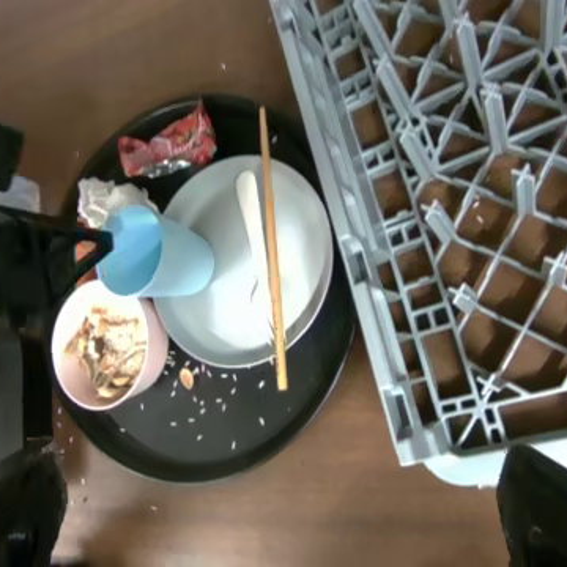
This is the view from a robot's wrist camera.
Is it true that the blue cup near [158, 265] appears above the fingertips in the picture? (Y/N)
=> Y.
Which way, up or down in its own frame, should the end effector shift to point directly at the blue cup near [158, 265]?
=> Down.
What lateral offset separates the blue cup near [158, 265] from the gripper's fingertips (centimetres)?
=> Left by 9.8 cm.
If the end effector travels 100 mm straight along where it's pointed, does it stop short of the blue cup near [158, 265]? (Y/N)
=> Y.
